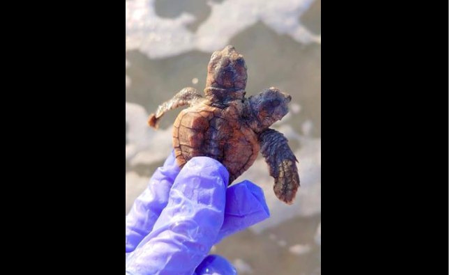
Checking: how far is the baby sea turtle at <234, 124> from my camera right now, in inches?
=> 7.4 inches.
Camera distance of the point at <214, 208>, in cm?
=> 17.7 centimeters.
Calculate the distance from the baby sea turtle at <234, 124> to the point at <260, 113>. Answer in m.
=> 0.011 meters.
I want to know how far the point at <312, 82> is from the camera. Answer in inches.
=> 10.9 inches.
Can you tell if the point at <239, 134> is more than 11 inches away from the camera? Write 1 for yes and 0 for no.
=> 0
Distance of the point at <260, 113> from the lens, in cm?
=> 18.8 centimeters.
